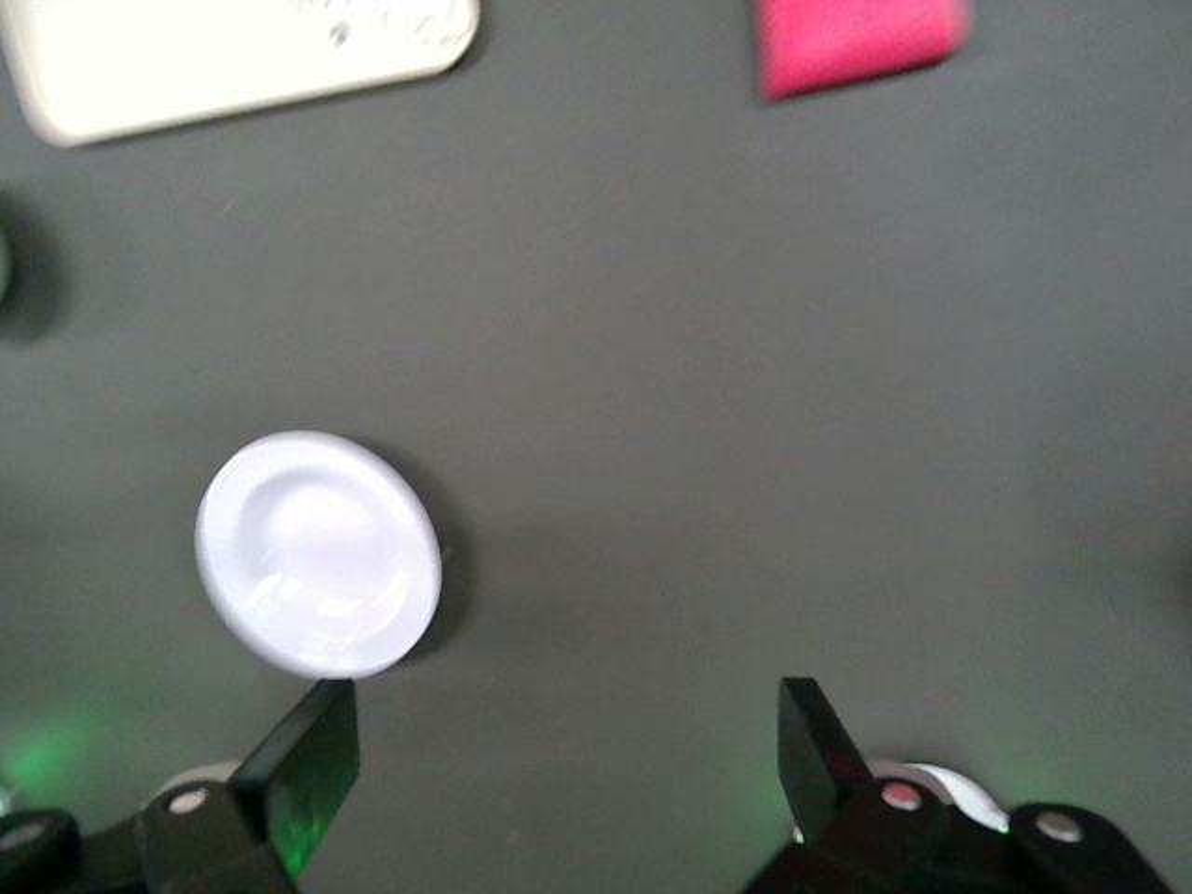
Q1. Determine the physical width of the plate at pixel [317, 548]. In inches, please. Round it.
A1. That'd be about 9 inches.

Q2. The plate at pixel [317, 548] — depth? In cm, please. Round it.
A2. The plate at pixel [317, 548] sits about 64 centimetres away.

